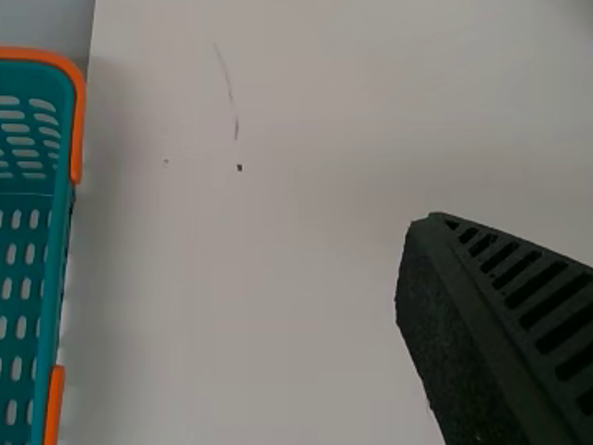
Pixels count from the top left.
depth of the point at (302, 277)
0.474m
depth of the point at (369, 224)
0.498m
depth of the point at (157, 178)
0.493m
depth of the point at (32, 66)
0.482m
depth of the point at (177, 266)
0.466m
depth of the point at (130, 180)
0.490m
